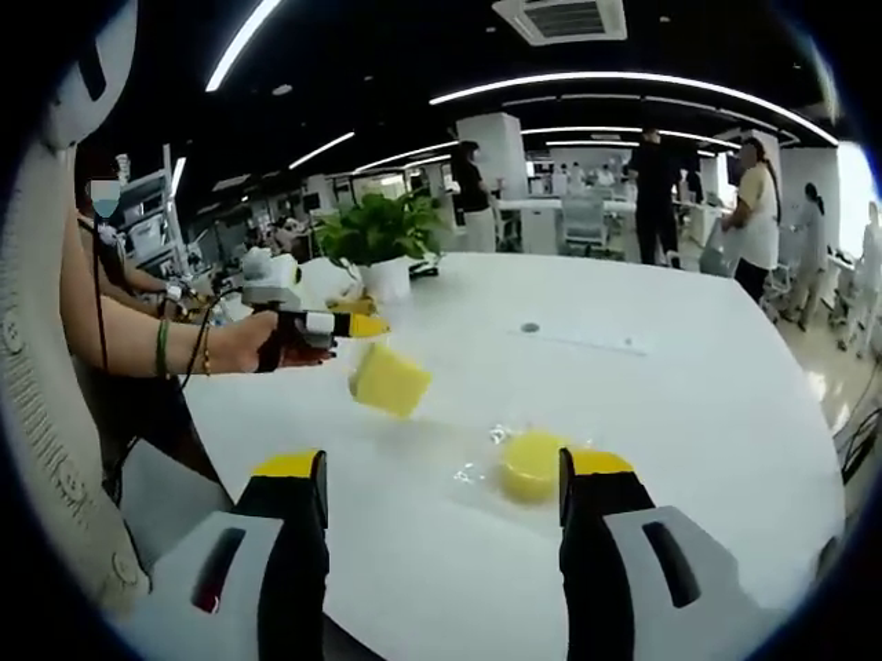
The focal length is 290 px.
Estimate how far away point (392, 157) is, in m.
4.861
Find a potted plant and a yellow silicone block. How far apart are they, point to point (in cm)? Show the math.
Potted plant: at (378, 233), depth ≈ 69.7 cm
Yellow silicone block: at (387, 382), depth ≈ 33.5 cm
Difference across the image ≈ 31.6 cm
Depth difference = 69.7 − 33.5 = 36.2 cm
Total distance = √(difference across the image² + depth difference²) = √(31.6² + 36.2²) = 48.1 cm
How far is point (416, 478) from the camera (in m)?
0.320
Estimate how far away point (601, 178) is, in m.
4.608
